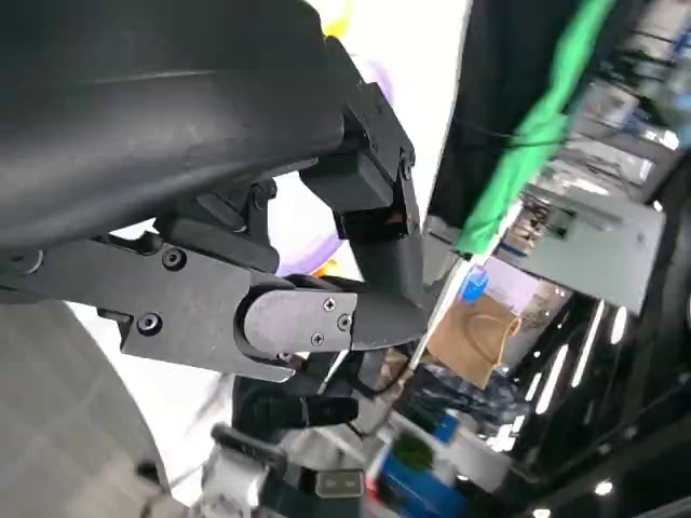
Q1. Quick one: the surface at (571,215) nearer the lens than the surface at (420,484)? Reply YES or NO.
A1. YES

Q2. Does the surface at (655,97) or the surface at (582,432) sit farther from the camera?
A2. The surface at (582,432) sits farther back.

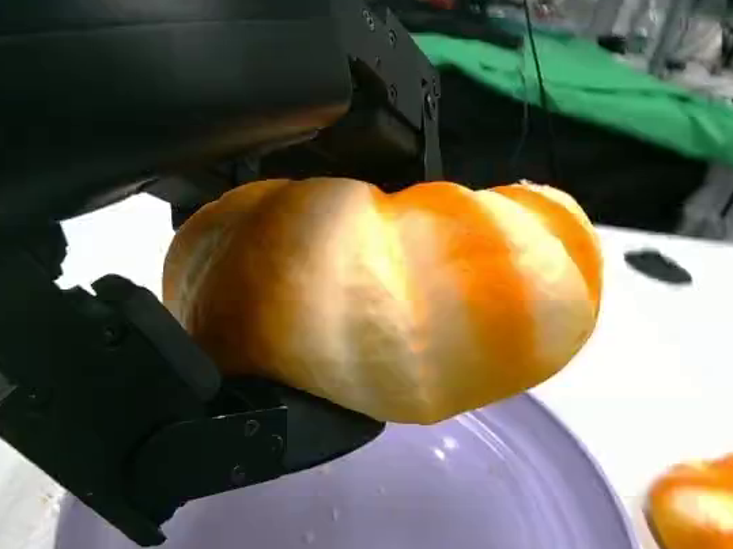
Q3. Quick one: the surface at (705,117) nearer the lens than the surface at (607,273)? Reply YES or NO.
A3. NO

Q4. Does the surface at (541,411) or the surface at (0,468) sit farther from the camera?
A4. The surface at (541,411) sits farther back.

